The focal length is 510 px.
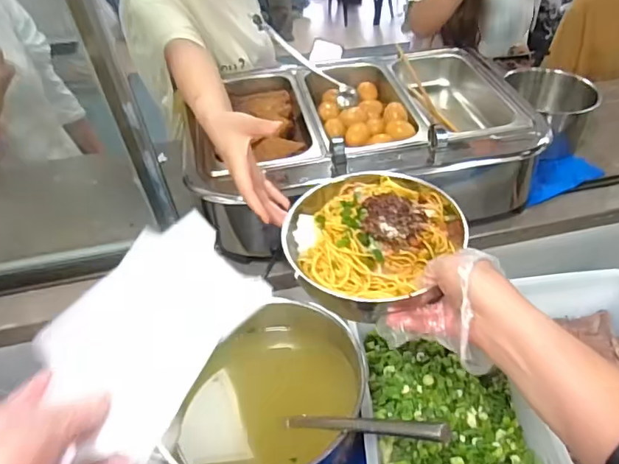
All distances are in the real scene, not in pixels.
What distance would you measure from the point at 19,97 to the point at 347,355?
940 millimetres

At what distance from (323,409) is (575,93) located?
0.78 meters

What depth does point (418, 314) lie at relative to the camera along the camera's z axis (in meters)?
0.42

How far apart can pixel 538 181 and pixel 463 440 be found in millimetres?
534

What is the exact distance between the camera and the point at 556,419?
298mm

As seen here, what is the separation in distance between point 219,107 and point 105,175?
2.063 ft

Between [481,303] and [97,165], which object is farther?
[97,165]

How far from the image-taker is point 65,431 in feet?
0.92

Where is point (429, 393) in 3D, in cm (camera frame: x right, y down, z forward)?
(14.0, 18.8, 56.9)

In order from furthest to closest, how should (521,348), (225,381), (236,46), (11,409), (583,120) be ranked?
1. (236,46)
2. (583,120)
3. (225,381)
4. (521,348)
5. (11,409)

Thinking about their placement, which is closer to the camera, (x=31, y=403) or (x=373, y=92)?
(x=31, y=403)

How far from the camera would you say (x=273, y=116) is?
2.880 feet

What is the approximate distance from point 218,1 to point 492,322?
3.118 ft

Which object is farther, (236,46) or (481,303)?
(236,46)

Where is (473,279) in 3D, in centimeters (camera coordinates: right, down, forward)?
(12.3, 3.6, 36.3)

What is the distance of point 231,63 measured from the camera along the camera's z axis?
1060mm

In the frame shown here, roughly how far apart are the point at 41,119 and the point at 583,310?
1158 millimetres

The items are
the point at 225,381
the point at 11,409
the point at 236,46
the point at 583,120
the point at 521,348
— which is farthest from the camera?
the point at 236,46

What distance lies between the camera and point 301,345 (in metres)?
0.59

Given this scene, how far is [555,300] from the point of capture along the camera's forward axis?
2.488ft

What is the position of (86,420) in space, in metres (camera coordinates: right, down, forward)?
(-0.119, 0.103, 0.292)

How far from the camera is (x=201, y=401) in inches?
23.13

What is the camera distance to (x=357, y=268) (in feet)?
1.48
